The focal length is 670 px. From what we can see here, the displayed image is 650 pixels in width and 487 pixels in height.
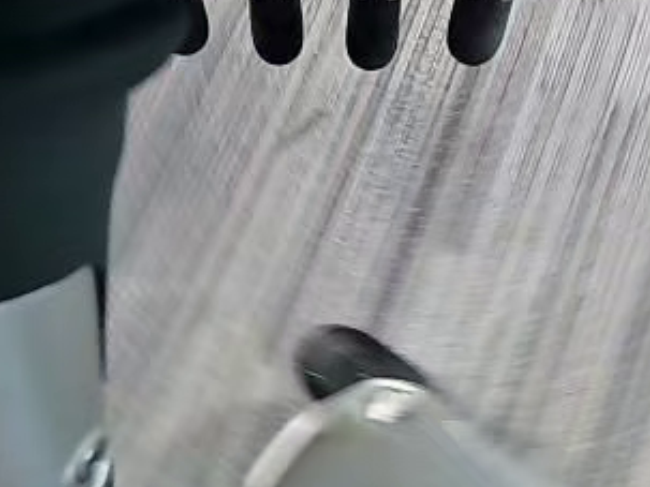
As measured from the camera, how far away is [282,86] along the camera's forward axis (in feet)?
1.886

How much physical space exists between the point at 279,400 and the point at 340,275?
105 millimetres

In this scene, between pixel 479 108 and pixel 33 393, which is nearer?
pixel 33 393

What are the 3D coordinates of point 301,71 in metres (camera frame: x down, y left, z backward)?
(-0.148, 0.021, -0.579)

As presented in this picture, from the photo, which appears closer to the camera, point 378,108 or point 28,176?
point 28,176

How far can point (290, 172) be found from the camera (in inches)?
21.76

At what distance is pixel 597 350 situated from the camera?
49.8 centimetres

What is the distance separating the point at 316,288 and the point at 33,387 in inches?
17.78

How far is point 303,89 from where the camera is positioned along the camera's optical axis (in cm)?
57.2

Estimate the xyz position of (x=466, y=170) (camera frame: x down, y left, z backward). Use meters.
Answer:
(-0.059, -0.114, -0.543)

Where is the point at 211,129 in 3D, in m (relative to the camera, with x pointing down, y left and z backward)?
(-0.097, 0.097, -0.568)

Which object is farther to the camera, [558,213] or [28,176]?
[558,213]

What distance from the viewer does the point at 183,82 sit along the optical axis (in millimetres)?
582

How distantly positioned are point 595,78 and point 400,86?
6.25 inches

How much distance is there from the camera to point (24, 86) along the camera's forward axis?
0.191 feet

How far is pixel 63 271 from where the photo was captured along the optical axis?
0.236 ft

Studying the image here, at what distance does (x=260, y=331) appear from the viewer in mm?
519

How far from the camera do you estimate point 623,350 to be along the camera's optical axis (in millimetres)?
496

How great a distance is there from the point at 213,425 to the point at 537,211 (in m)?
0.298

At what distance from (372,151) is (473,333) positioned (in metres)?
0.168

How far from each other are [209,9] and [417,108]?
209mm
